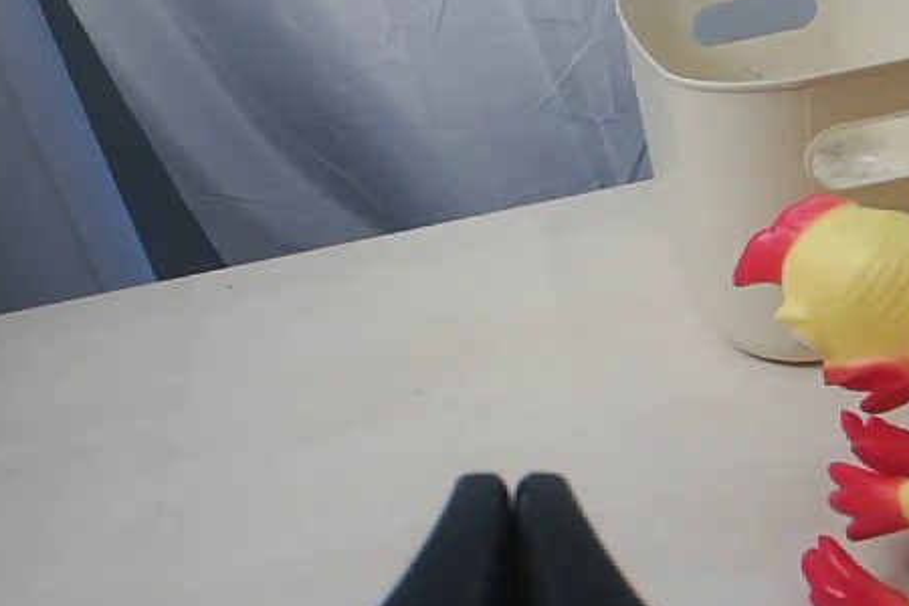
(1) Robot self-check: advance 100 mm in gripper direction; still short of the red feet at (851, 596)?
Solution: yep
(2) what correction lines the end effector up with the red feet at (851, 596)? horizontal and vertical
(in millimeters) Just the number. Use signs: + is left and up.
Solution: (-109, -137)
